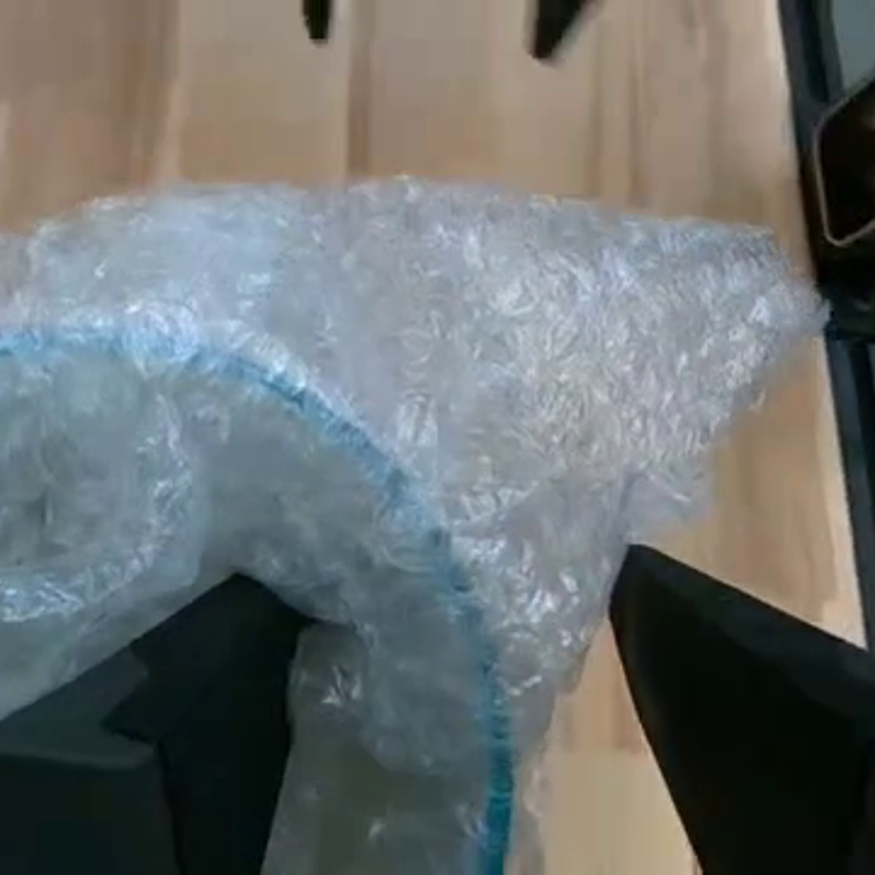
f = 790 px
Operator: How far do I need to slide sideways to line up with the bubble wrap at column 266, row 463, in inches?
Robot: left: 0.9 inches
